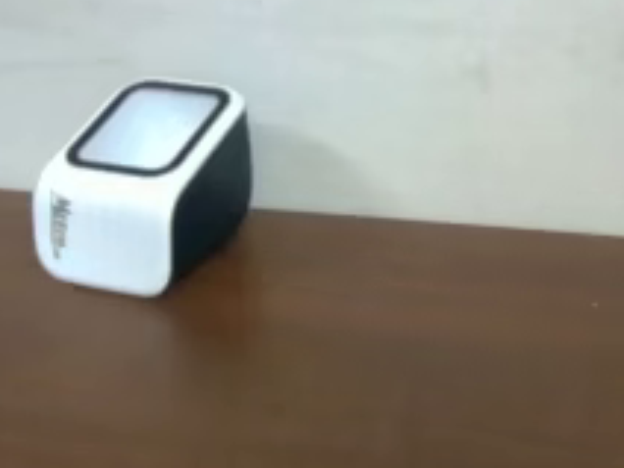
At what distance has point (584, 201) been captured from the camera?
609 millimetres

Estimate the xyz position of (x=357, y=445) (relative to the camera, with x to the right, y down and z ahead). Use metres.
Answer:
(0.021, 0.093, 0.412)

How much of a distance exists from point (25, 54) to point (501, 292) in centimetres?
35.9

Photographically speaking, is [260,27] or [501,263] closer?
[501,263]

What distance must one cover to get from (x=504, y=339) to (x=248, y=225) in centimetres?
21.6

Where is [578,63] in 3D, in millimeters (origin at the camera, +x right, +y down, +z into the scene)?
(163, -103, 578)

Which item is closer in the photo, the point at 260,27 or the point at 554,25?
the point at 554,25

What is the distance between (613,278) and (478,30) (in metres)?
0.17

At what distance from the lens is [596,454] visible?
39.4 centimetres

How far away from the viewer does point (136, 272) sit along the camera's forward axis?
0.55 metres

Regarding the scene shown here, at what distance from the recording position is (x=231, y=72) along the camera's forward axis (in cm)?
64.3

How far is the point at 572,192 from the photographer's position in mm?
608

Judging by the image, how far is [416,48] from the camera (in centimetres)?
60.3

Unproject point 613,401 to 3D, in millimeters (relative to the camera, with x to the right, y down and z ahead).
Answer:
(143, 79, 432)

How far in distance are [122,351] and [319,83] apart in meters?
0.23

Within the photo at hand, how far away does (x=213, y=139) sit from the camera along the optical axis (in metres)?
0.57

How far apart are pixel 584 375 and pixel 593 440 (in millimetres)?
56

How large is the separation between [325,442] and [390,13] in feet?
0.96

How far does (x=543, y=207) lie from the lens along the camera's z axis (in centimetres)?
61.7

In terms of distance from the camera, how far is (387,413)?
43.3 cm
